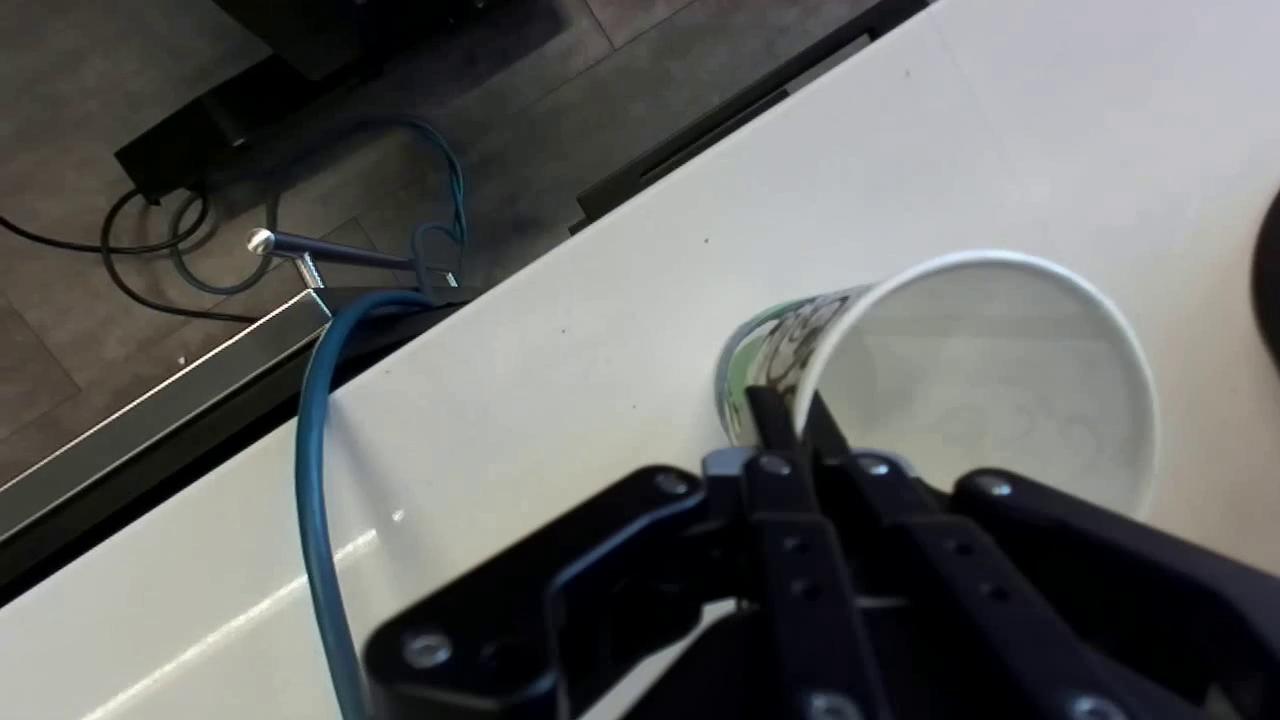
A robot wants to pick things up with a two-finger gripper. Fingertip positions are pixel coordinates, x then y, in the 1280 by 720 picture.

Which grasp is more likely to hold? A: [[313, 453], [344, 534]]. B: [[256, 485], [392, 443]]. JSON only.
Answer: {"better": "B", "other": "too_narrow"}

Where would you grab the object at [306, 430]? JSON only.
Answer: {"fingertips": [[284, 504], [373, 483]]}

